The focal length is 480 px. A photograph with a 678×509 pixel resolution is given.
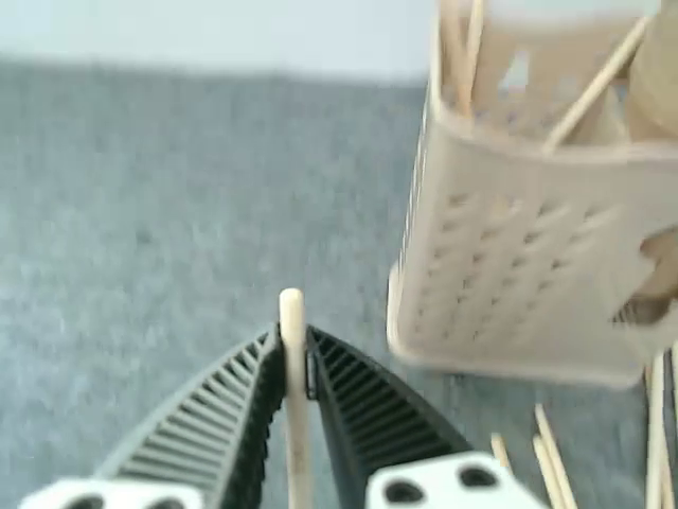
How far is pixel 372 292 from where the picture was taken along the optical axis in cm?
29.0

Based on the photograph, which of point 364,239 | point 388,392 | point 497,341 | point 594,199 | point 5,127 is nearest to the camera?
point 388,392

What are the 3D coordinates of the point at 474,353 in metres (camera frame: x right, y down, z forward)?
(0.072, 0.052, 0.255)

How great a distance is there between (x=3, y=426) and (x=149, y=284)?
0.337 feet

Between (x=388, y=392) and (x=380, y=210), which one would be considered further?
(x=380, y=210)

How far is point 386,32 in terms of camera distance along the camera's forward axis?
39.8 centimetres

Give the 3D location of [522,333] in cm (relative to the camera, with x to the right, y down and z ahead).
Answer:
(9.0, 3.7, 23.2)

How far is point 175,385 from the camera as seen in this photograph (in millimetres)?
257

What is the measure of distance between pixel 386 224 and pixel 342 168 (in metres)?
0.060

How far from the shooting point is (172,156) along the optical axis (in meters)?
0.358

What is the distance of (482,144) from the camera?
14.5cm

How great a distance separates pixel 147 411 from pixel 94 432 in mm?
27

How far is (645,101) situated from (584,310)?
0.090m

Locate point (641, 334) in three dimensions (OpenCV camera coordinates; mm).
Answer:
(142, 37, 225)

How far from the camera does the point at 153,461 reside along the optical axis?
7.9cm

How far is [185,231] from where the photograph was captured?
12.50 inches

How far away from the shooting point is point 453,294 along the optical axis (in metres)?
0.212

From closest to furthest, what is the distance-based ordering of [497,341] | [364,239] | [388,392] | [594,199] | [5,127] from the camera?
1. [388,392]
2. [594,199]
3. [497,341]
4. [364,239]
5. [5,127]

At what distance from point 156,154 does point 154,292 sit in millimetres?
123

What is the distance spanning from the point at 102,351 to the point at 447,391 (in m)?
0.192

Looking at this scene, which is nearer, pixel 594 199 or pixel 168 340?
pixel 594 199

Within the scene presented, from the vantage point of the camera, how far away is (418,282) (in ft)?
0.685

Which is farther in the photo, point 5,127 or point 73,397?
point 5,127
